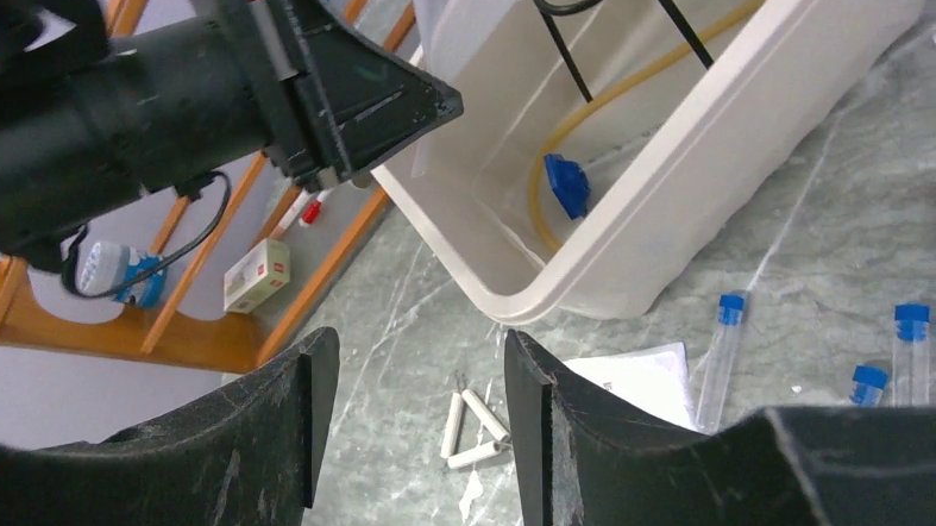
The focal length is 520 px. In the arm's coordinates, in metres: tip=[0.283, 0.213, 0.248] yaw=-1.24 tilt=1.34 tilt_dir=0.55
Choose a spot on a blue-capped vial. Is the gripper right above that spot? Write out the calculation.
Blue-capped vial: pixel (871, 376)
Going straight down, the gripper lands at: (702, 418)
Offset right in the image ≈ 0.085 m
Offset up in the image ≈ 0.012 m
Image right, in the arm's axes = (cos(yaw), sin(yaw)) = (cos(-1.24), sin(-1.24)) = (0.325, -0.946)
Image up, in the arm's axes = (-sin(yaw), cos(yaw)) = (0.946, 0.325)
Move = offset right × image right + offset up × image up = 0.085 × (0.325, -0.946) + 0.012 × (0.946, 0.325) = (0.039, -0.077) m
Target = tip + move = (0.283, 0.213) + (0.039, -0.077) = (0.322, 0.136) m
Distance to move = √(0.039² + (-0.077)²) = 0.086 m
Lined up (within 0.02 m)? 0.086 ≥ 0.02, so no
